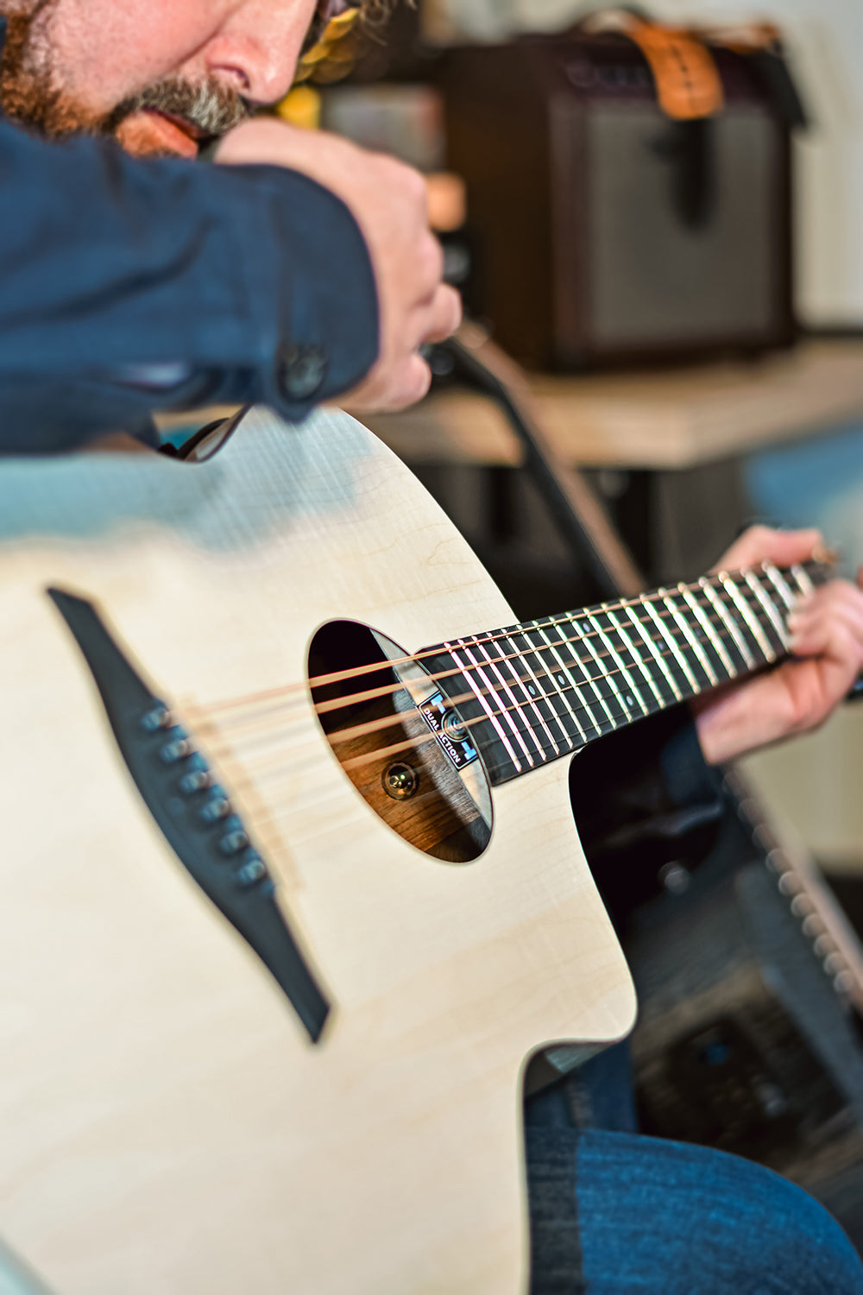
The additional distance from the camera to the guitar amplifier at pixel [620, 204], beyond the fretboard at pixel [614, 663], is 64.7 centimetres.
The distance from the camera to point [232, 990] is 71.4 centimetres.
Going straight from the fretboard at pixel [614, 663] to the guitar amplifier at pixel [620, 204] covers 75.4 centimetres.
The black bridge at pixel [192, 811] is at a depth of 72.4 centimetres.
The estimated depth of point [561, 867] from the camera is 85.5 centimetres.
Measured in 3D, the distance from the black bridge at pixel [192, 811] to point [561, 867] is 20.4 centimetres.
